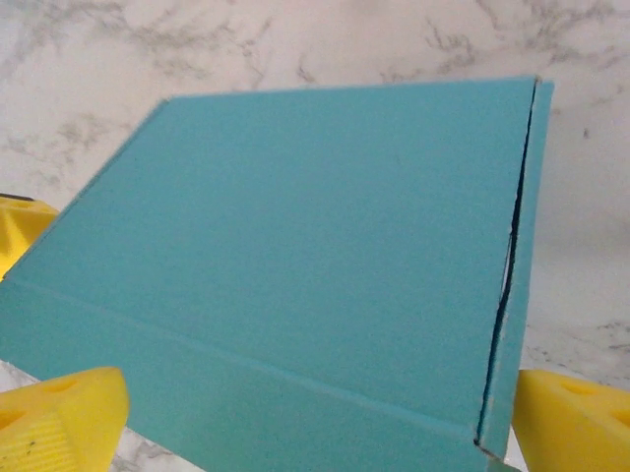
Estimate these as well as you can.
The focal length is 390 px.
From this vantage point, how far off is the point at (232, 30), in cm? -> Its depth is about 26.7 cm.
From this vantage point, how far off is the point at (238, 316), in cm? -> Its depth is about 10.8 cm.
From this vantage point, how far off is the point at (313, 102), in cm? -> Its depth is about 16.2 cm.
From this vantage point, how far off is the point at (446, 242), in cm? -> Its depth is about 10.5 cm.
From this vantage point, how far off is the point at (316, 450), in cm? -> Its depth is about 8.4 cm.
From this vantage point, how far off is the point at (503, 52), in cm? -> Its depth is about 17.4 cm.
